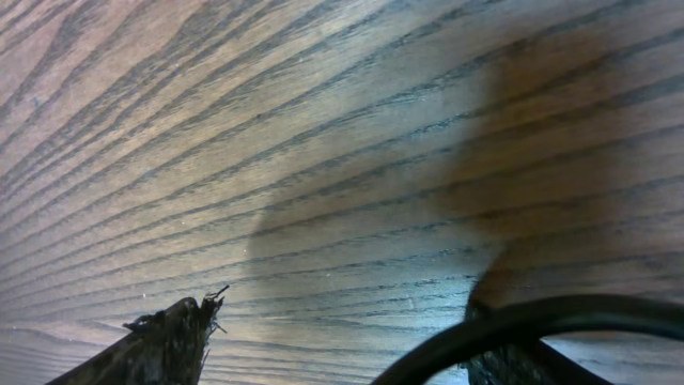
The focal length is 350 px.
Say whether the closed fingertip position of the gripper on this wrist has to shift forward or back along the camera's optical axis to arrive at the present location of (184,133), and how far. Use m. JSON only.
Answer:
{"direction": "forward", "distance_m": 0.018}

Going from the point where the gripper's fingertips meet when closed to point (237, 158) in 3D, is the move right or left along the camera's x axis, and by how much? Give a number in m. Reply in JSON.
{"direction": "left", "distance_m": 0.031}

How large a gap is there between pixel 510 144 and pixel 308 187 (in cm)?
5.4

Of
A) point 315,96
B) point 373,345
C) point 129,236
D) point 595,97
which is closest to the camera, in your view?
point 595,97

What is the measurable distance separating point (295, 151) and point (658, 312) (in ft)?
0.32

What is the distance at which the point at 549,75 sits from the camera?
2.84 inches

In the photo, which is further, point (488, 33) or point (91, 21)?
point (91, 21)

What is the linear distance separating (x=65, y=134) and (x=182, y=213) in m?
0.06

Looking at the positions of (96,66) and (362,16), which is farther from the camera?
(96,66)

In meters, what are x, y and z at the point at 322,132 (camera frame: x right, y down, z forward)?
(-0.005, -0.016, 0.095)

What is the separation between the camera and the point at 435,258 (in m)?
0.10

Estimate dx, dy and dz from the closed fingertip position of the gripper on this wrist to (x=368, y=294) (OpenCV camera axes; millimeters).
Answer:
(9, -2, 13)

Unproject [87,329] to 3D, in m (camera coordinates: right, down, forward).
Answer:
(-0.132, 0.073, 0.179)

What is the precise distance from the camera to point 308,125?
96 millimetres

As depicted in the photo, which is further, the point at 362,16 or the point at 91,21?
the point at 91,21

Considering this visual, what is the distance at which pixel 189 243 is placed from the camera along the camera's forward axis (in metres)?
0.13

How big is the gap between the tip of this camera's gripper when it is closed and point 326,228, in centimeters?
2.6

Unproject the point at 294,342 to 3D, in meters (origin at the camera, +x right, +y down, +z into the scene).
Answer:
(-0.016, 0.056, 0.127)

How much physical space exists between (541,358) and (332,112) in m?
0.07

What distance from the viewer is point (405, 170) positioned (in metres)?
0.09

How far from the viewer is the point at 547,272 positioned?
0.09m

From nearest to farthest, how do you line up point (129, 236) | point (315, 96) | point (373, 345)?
point (315, 96) → point (373, 345) → point (129, 236)

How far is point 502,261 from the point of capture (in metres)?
0.09

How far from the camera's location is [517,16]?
71mm

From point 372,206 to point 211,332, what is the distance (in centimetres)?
9.3

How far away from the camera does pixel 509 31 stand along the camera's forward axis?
0.237 feet

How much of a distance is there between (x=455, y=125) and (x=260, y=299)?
9.0 centimetres
